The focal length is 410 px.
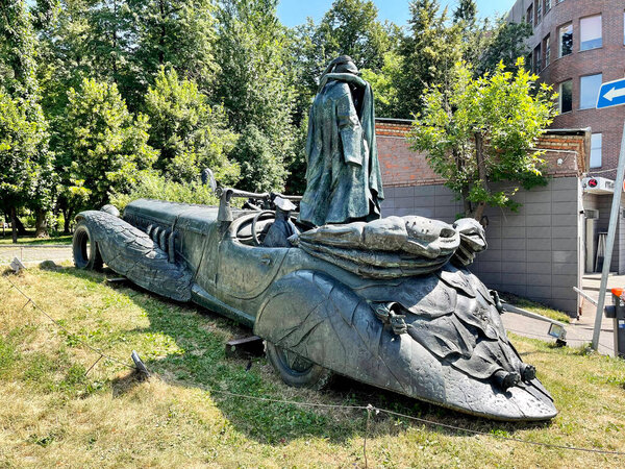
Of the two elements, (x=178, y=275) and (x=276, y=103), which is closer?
(x=178, y=275)

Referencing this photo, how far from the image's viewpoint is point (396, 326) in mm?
2982

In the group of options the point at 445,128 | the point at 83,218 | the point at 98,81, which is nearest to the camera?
the point at 83,218

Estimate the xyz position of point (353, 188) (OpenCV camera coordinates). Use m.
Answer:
(0.41, -0.46, 4.08)

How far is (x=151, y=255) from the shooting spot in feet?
19.4

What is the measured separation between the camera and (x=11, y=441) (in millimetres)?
2861

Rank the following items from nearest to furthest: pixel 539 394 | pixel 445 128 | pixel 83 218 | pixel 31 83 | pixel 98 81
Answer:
pixel 539 394
pixel 83 218
pixel 445 128
pixel 31 83
pixel 98 81

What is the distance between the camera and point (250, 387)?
146 inches

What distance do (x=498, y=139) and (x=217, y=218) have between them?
627 centimetres

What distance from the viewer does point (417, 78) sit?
18.2 metres

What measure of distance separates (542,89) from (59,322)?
979 centimetres

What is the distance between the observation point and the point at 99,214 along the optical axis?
688 centimetres

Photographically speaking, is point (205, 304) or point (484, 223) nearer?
point (205, 304)

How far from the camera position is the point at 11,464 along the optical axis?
8.57 feet

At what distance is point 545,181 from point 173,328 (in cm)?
789

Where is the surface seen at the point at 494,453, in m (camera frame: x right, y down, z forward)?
(1.19, 1.43, 2.69)

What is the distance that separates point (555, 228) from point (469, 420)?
712cm

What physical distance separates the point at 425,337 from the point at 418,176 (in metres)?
8.00

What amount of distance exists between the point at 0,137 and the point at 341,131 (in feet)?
47.2

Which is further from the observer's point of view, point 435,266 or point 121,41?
point 121,41

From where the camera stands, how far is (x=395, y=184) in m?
10.7

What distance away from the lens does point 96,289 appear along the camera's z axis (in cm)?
636

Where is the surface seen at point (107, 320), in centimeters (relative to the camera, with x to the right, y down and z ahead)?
(-256, 107, 514)
